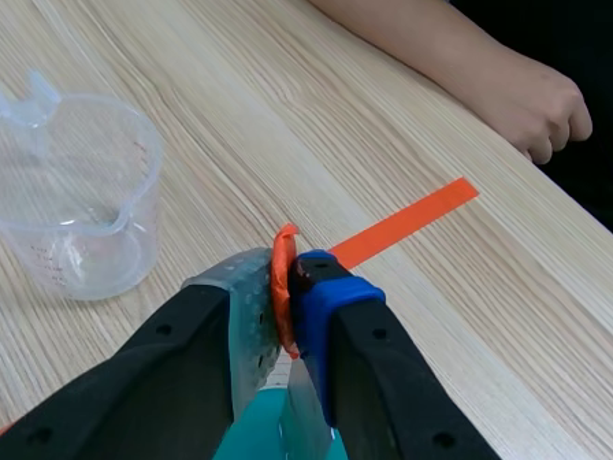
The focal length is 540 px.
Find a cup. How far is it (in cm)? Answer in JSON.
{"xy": [73, 196], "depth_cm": 34.7}
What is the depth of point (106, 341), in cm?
30.4
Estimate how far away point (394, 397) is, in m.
0.074
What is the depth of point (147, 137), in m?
0.286
